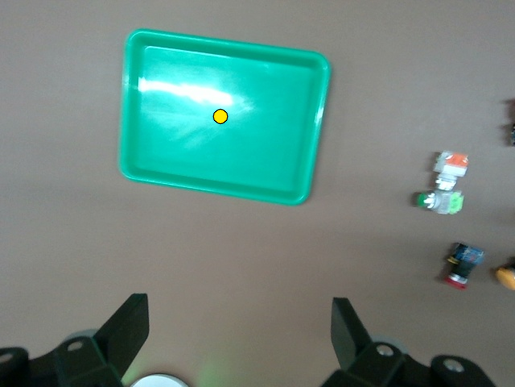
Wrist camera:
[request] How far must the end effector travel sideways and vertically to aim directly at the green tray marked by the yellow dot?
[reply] 0.059 m left and 0.168 m up
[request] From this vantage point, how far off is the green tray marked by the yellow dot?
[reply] approx. 0.543 m
